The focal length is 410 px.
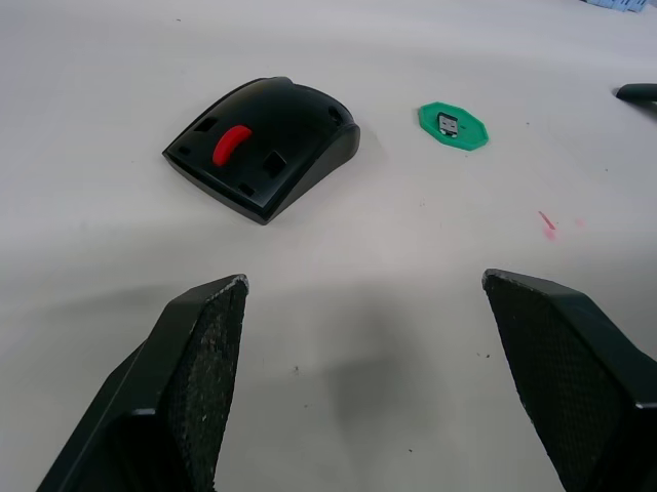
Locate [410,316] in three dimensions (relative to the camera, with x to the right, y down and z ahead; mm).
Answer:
(31, 27, 153)

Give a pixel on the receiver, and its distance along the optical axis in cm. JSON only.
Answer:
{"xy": [447, 123], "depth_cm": 25.1}

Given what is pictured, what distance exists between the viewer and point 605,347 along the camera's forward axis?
0.208ft

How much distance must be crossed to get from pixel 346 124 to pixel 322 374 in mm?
119

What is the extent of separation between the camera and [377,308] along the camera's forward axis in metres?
0.15

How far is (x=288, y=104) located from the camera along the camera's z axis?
0.18m

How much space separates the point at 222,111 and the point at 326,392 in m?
0.12

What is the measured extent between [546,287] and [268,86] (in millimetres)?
155

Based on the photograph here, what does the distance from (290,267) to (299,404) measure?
54mm

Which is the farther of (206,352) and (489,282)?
(489,282)

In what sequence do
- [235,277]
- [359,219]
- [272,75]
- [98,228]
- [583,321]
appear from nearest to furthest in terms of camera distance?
1. [583,321]
2. [235,277]
3. [98,228]
4. [359,219]
5. [272,75]

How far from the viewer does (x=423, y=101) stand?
0.28m

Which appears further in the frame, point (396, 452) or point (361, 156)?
point (361, 156)

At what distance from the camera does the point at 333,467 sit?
0.11 meters

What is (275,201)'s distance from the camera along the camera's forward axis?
163mm

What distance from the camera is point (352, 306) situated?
151mm

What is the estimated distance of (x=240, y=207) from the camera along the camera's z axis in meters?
0.16

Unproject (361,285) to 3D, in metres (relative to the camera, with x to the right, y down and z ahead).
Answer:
(0.013, 0.016, 0.159)
